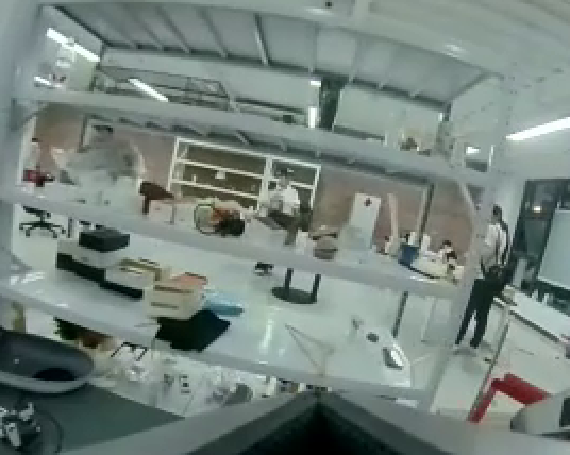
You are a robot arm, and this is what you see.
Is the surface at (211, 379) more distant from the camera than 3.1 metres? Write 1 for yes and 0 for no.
0
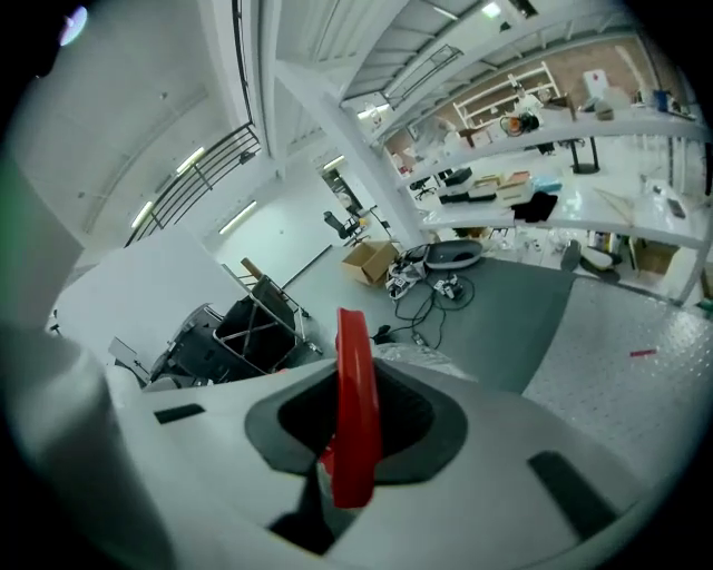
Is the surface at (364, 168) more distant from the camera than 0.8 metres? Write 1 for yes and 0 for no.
1
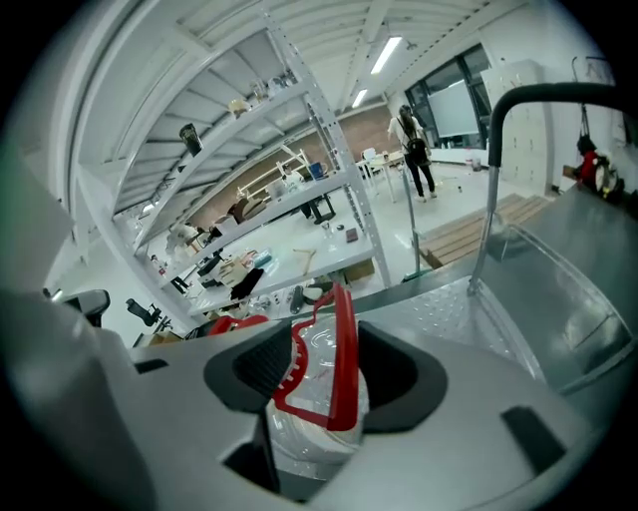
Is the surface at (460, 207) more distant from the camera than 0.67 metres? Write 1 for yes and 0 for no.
1
